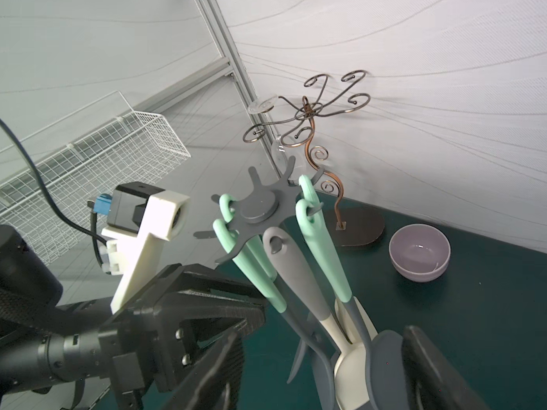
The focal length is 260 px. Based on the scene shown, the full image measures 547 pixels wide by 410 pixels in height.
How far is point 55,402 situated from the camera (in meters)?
0.653

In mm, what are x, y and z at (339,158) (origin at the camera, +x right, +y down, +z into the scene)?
(183, -117, 685)

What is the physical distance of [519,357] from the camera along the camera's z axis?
1.207ft

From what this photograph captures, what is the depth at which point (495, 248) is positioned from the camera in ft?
1.612

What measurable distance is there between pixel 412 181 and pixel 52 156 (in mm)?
699

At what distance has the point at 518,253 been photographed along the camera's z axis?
466mm

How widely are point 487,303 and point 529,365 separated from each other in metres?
0.101

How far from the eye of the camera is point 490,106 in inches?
14.65

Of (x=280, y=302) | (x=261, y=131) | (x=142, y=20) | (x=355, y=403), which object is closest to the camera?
(x=280, y=302)

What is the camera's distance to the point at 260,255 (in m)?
0.224

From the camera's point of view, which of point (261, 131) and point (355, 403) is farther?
point (261, 131)

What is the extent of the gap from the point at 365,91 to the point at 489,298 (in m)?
0.443

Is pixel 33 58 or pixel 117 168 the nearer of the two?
pixel 33 58

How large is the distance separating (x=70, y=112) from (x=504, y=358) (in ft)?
2.775

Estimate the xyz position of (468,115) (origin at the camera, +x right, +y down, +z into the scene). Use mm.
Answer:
(341, -146, 401)

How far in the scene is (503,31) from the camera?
0.310m

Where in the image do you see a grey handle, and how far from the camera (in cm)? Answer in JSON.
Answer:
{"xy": [296, 274], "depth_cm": 19.6}

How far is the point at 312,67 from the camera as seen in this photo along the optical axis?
55.4 centimetres
